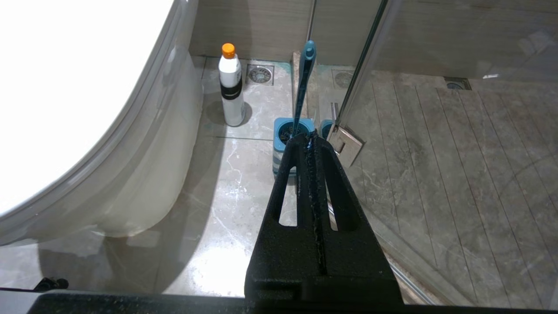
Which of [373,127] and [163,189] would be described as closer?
[373,127]

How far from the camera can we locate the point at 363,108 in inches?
17.65

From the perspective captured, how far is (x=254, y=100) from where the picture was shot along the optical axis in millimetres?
969

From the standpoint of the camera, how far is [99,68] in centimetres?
38.0

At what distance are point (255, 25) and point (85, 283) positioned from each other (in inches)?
34.90

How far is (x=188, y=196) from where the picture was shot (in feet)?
2.540

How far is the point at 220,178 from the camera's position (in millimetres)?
810

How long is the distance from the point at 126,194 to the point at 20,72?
24.9cm

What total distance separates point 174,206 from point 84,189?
405mm

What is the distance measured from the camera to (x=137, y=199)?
0.631 meters

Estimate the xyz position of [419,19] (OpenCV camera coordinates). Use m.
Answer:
(0.157, -0.157, 0.314)

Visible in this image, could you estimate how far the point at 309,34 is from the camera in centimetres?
95.1

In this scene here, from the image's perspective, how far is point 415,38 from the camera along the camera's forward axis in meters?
0.328

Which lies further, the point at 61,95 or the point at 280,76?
the point at 280,76

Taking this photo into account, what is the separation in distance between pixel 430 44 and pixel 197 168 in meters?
0.664

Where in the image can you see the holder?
[285, 139]

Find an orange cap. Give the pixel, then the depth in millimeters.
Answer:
(228, 51), 699 millimeters

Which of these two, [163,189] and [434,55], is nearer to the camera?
[434,55]

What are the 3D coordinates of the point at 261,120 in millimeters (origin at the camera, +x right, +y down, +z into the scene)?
(-61, -127, 930)
